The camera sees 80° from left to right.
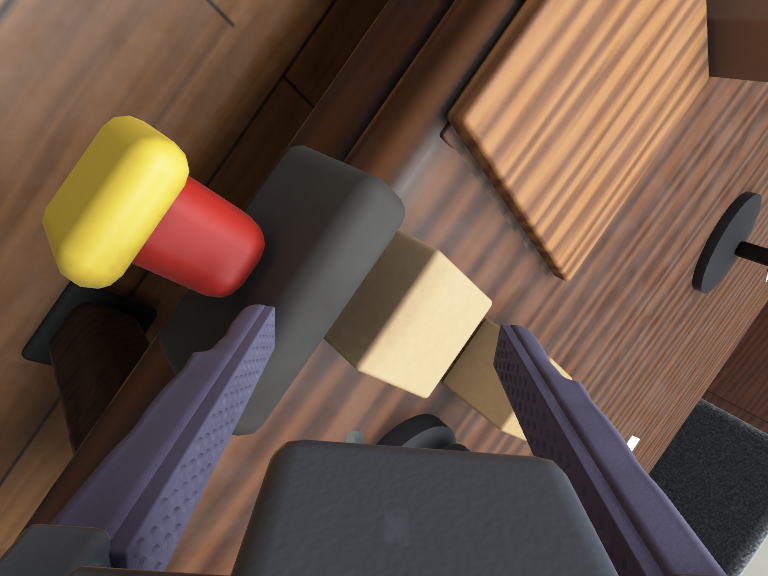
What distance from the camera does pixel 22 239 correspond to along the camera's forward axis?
79.9 centimetres

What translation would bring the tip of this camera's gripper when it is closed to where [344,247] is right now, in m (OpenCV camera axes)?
(-0.016, -0.033, 0.007)

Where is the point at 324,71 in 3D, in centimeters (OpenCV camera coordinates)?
(-13.1, -47.6, 100.9)

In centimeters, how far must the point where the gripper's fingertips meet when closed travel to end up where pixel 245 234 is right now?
6.4

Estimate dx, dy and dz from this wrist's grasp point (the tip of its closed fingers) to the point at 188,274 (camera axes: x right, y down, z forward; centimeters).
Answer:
(-7.0, -2.2, -0.5)

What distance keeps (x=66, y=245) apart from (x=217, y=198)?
53mm

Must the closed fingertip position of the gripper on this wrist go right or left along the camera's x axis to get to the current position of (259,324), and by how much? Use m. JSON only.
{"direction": "left", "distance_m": 0.041}

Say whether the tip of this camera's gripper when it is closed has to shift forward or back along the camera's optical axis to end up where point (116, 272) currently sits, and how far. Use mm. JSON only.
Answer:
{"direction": "back", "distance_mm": 36}

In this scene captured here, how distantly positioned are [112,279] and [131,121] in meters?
0.051

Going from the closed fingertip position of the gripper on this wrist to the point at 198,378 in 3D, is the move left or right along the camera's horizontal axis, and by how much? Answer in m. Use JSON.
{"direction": "left", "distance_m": 0.047}

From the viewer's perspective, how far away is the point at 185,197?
0.152m

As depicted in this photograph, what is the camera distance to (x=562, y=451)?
0.107m

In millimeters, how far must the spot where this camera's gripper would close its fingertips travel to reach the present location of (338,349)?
67

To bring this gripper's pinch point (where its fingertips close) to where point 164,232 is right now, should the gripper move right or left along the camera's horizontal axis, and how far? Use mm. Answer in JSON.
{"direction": "left", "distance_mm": 73}

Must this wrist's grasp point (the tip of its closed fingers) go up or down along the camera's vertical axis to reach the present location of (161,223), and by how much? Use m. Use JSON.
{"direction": "up", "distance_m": 0.039}

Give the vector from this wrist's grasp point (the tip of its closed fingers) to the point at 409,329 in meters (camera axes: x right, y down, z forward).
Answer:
(0.012, 0.003, 0.060)

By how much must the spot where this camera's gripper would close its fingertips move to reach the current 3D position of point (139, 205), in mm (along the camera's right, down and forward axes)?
(-68, -40, -41)

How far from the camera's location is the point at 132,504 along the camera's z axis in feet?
0.254

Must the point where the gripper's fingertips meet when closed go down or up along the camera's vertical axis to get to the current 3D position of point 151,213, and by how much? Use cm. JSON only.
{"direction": "up", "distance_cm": 3.9}

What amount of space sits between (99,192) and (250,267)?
61 millimetres
